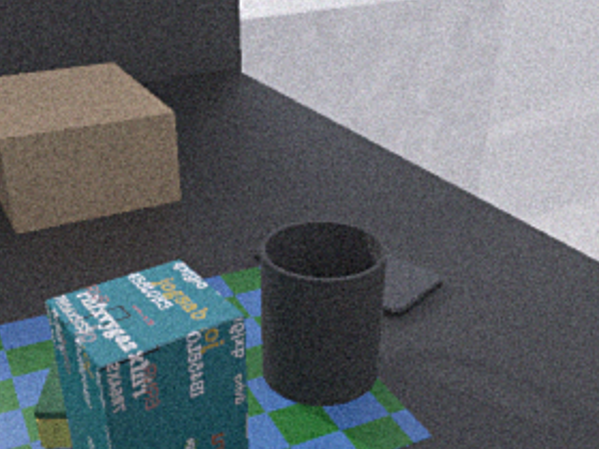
I want to know how far the surface at [114, 370] is from the camera.
Answer:
The surface at [114, 370] sits about 32.9cm away.
How far would I have to move to get from the mug @ [321, 315] to the box @ [155, 403] in a straight line?
Answer:
About 13.9cm, straight-line.
Please report the distance between the lens and the box @ [155, 403].
Answer:
Its depth is about 34.9cm.
